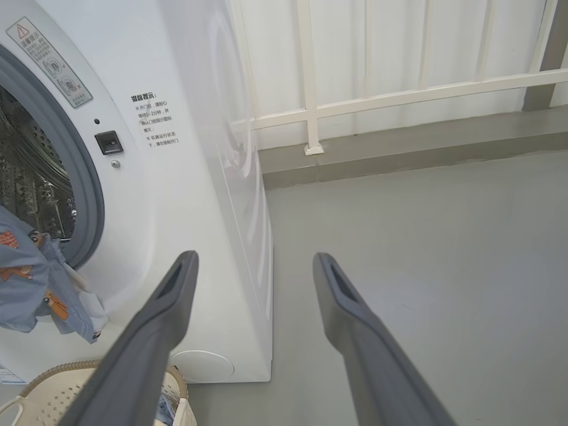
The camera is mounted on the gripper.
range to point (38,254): 0.281 metres
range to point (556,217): 0.723 metres
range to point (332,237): 0.795 metres
